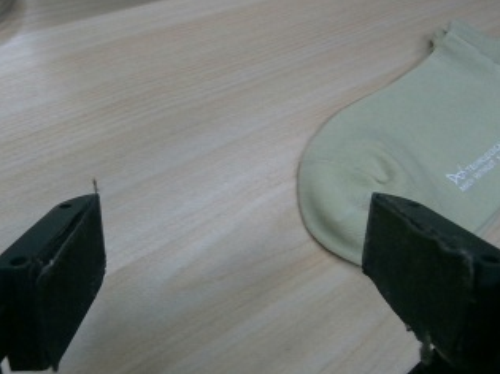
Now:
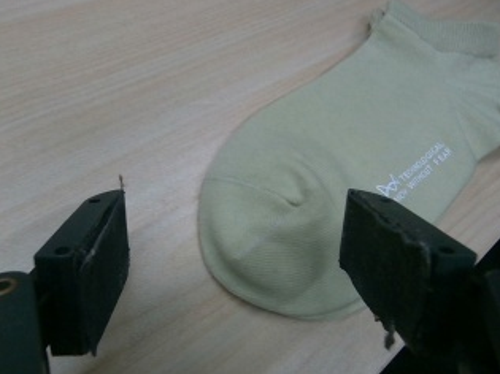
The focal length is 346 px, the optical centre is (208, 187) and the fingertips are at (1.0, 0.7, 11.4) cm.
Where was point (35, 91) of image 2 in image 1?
[161, 88]
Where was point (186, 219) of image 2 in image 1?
[288, 192]
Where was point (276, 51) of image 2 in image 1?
[351, 62]
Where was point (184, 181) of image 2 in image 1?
[284, 163]
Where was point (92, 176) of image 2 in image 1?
[211, 156]
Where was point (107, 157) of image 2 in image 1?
[221, 141]
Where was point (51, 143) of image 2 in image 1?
[178, 128]
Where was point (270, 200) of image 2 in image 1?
[361, 178]
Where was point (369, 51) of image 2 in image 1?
[433, 63]
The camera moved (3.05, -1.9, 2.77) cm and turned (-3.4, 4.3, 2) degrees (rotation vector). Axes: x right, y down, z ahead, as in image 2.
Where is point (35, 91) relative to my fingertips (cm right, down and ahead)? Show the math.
Match in image 1: (161, 88)
Lens distortion: small
With the camera's turn undone = (161, 88) rotated by (3.4, -4.3, -2) degrees = (129, 66)
Disparity in x = 129 - 35 = 94 px
Pixels from centre = 129 - 208 = -79 px
Depth = (focal length · move right - pixels from centre · move ahead) / disparity = (346 · 3.05 - (-79) · 2.77) / 94 = (1055.3 - (-218.83)) / 94 = 1274.13 / 94 = 13.6 cm
Right of the camera = (x - centre x) · depth / focal length = (35 - 208) · 13.6 / 346 = -6.8 cm
Down from the camera = (y - centre y) · depth / focal length = (91 - 187) · 13.6 / 346 = -3.8 cm
From the fingertips = (right, down, depth) - fingertips = (-6.8, -3.8, 13.6) - (1.0, 0.7, 11.4) = (-7.8, -4.5, 2.2) cm
Is that point where the fingertips would close? no
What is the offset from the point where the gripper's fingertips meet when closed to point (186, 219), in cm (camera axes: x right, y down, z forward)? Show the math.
Match in image 1: (288, 192)
Lens distortion: small
With the camera's turn undone = (288, 192) rotated by (3.4, -4.3, -2) degrees = (261, 169)
Disparity in x = 261 - 186 = 75 px
Pixels from centre = 261 - 208 = 53 px
Depth = (focal length · move right - pixels from centre · move ahead) / disparity = (346 · 3.05 - 53 · 2.77) / 75 = (1055.3 - 146.81) / 75 = 908.49 / 75 = 12.1 cm
Right of the camera = (x - centre x) · depth / focal length = (186 - 208) · 12.1 / 346 = -0.8 cm
Down from the camera = (y - centre y) · depth / focal length = (219 - 187) · 12.1 / 346 = 1.1 cm
From the fingertips = (right, down, depth) - fingertips = (-0.8, 1.1, 12.1) - (1.0, 0.7, 11.4) = (-1.8, 0.4, 0.7) cm
Is that point where the fingertips would close? maybe
